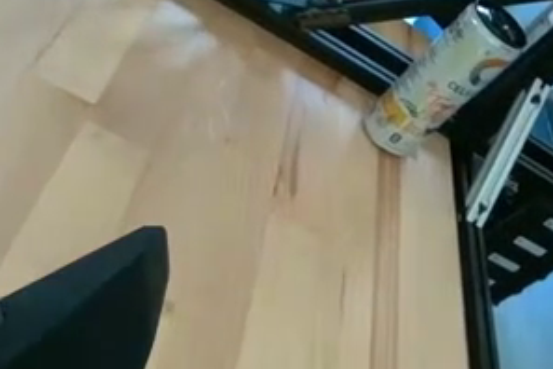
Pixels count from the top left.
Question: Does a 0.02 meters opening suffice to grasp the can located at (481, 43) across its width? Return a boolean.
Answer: false

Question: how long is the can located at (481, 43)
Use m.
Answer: 0.160 meters

